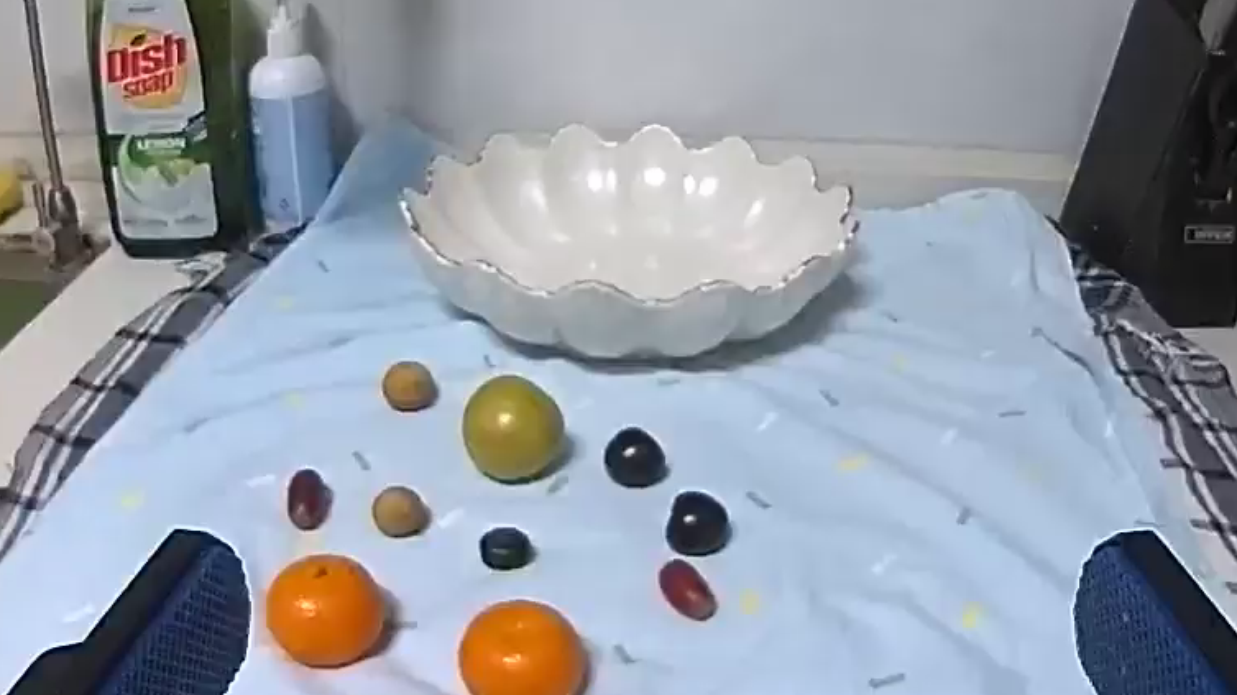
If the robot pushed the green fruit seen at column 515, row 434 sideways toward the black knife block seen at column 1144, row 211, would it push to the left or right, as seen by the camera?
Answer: right
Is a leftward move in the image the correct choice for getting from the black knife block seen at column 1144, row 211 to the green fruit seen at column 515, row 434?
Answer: yes
